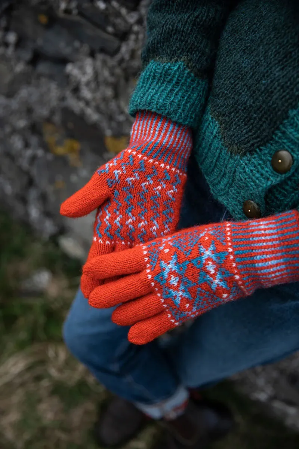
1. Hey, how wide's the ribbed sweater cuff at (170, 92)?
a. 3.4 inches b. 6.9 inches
a.
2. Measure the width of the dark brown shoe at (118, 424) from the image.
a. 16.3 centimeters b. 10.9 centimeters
b.
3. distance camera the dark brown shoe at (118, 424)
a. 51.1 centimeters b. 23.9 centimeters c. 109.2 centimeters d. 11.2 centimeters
c.
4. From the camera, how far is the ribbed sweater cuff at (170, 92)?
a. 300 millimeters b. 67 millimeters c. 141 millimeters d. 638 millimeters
d.
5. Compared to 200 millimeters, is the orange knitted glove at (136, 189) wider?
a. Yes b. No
b.
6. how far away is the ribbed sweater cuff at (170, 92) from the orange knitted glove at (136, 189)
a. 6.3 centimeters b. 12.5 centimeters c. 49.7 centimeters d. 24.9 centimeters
b.
